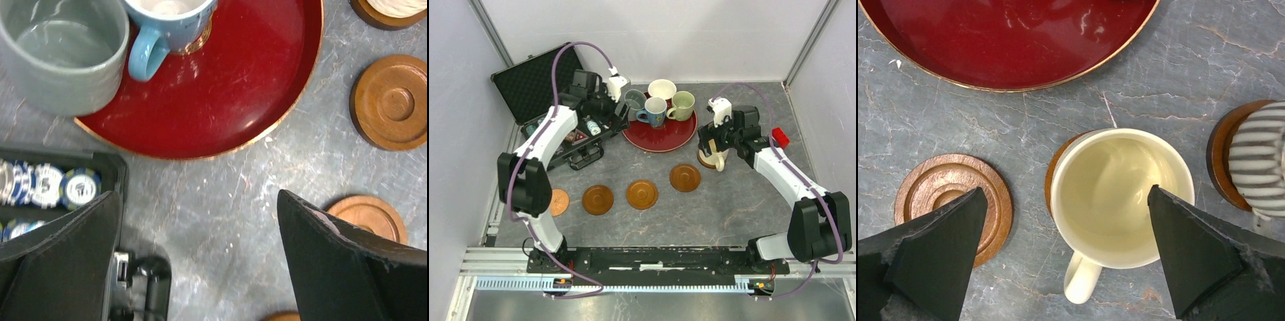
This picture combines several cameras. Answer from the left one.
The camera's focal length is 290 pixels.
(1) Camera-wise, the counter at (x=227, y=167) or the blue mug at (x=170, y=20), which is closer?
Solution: the blue mug
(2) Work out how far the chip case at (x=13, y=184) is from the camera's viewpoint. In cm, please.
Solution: ~24.9 cm
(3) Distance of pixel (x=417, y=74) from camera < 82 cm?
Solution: yes
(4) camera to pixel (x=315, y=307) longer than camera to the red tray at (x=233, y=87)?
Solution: no
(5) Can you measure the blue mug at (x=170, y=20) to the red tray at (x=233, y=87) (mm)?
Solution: ~124 mm
